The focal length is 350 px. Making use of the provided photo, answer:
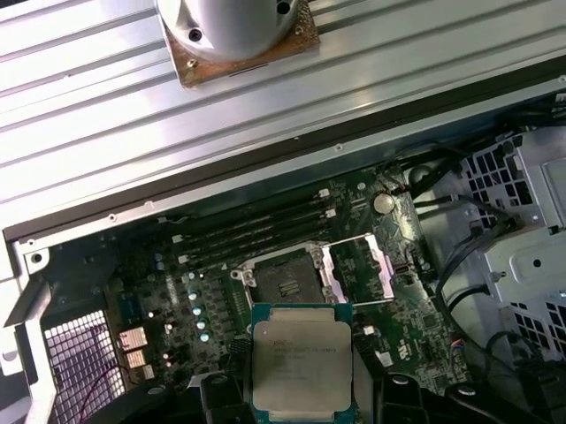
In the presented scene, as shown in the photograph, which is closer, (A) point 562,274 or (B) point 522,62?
(A) point 562,274

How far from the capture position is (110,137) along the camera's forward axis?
381 mm

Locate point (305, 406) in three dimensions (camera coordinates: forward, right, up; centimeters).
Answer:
(14.8, 1.0, -8.1)

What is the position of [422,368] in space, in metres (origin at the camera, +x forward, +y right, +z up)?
(0.338, 0.137, -0.149)

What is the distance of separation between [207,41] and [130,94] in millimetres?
107

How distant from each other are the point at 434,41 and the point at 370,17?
2.99 inches

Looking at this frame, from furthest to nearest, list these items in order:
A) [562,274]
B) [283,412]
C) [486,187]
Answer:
[486,187]
[562,274]
[283,412]

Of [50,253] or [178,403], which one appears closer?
[178,403]

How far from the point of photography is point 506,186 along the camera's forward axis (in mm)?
300

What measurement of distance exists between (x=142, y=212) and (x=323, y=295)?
0.657 ft

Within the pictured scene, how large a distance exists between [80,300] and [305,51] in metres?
0.326

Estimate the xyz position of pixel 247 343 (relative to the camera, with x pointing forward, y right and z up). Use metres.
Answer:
(0.147, -0.014, -0.054)

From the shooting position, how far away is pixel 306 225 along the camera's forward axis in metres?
0.347

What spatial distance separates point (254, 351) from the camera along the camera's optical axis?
15.1 centimetres

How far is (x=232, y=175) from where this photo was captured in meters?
0.203

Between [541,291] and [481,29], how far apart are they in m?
0.289

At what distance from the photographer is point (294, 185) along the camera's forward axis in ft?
1.104

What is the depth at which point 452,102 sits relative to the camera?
0.664 feet

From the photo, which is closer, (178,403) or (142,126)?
(178,403)

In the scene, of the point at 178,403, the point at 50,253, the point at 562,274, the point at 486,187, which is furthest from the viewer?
the point at 486,187

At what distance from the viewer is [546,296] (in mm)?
290

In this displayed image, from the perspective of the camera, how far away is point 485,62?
1.238ft

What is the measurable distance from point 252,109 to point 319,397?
30.6 cm
